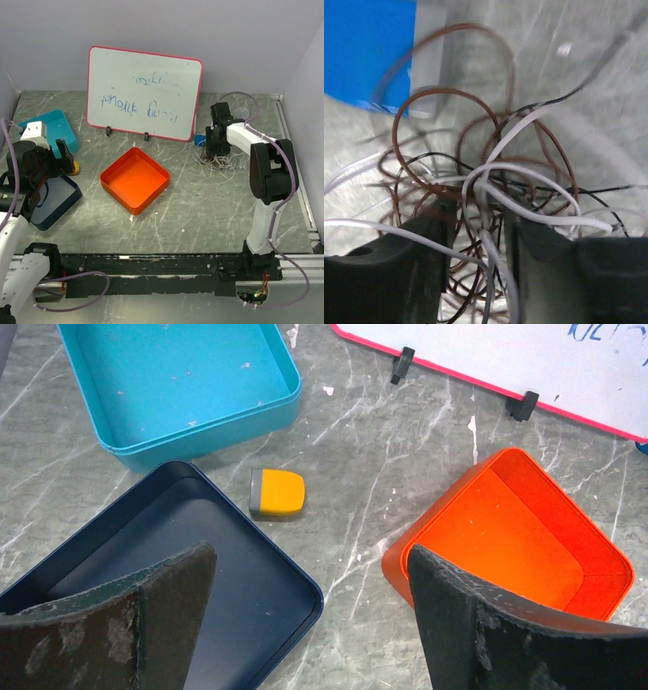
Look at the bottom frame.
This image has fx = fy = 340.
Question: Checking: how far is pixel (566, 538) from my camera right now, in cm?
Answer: About 38.0 centimetres.

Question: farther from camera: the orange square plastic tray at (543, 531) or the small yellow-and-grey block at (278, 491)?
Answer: The orange square plastic tray.

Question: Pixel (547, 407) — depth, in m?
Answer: About 0.393 metres.

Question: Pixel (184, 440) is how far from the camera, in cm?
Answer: About 30.3 centimetres.

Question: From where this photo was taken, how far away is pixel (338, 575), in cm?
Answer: About 34.3 centimetres.

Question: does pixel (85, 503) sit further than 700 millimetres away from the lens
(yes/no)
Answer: No.

